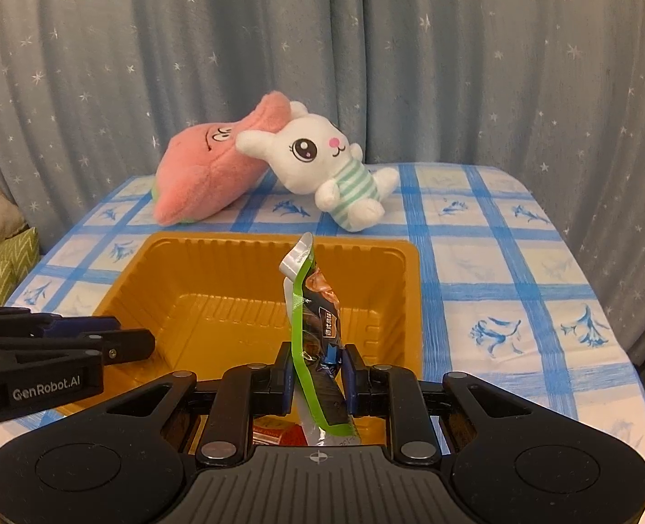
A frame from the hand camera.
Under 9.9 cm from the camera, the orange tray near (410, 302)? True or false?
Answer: False
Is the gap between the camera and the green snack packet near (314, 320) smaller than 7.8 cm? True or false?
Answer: False
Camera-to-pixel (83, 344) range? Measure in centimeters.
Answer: 12.8
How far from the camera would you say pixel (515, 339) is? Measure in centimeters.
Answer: 27.3
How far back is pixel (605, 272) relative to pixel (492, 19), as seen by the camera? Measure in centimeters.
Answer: 32.0
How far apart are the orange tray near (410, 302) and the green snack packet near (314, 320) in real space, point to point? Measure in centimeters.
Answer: 12.0
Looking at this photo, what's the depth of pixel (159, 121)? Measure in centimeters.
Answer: 62.0
